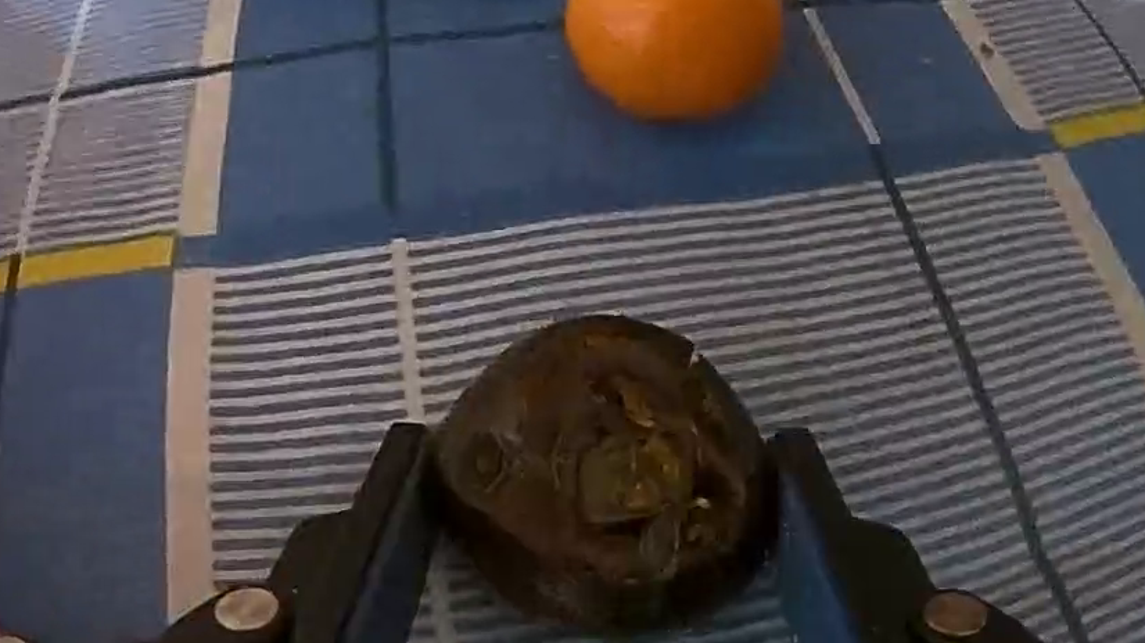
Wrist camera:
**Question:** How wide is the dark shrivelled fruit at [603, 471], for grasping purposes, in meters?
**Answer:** about 0.040 meters

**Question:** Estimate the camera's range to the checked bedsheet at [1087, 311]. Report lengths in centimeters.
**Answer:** about 14.4 centimeters

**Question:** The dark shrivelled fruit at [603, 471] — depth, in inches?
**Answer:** about 3.9 inches

